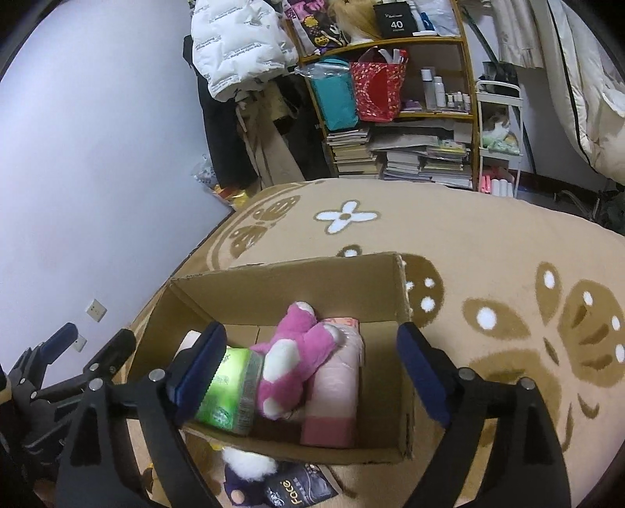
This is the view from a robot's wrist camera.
the white metal trolley near (500,137) vs the beige patterned rug near (488,242) nearer camera: beige patterned rug
distance the pink plush toy near (291,352) to the white metal trolley near (500,137) (m): 1.034
the pink plush toy near (291,352) distance to camera (m): 0.199
camera depth of the spot at (258,212) (m): 0.544
true distance the beige patterned rug near (488,242) to the spot at (369,320) (m): 0.211
distance from camera to the spot at (370,412) (m): 0.187
